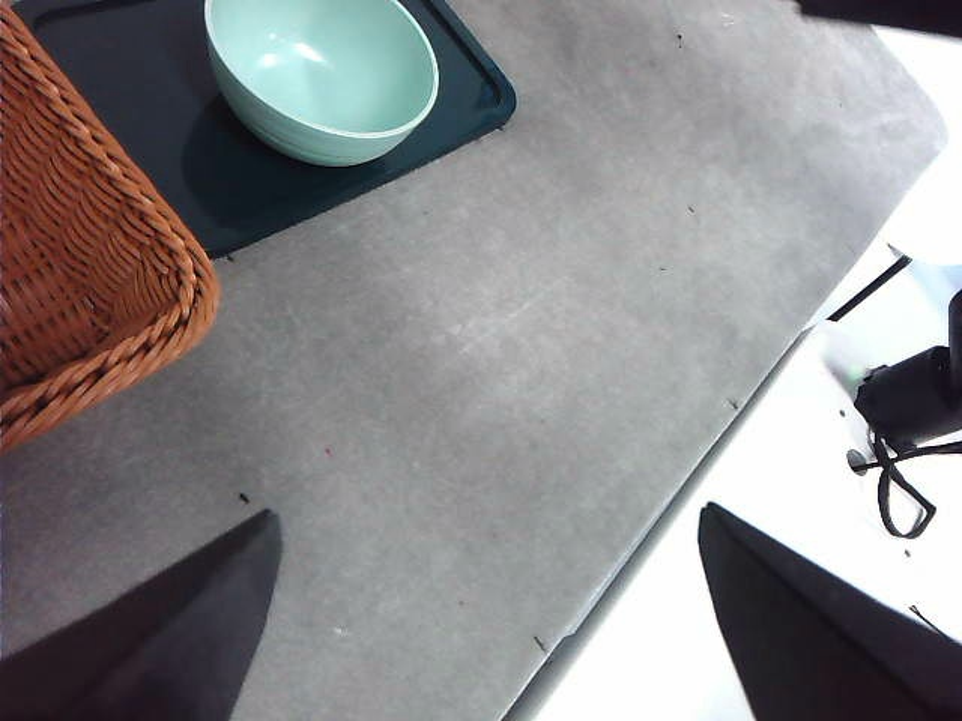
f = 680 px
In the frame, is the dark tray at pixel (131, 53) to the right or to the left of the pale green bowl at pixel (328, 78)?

Left

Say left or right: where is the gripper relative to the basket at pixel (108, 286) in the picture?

Right

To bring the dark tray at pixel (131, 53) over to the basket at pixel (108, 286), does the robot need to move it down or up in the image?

Down

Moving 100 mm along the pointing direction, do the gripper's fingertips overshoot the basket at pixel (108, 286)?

No

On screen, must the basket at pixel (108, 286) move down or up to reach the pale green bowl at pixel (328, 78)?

Up

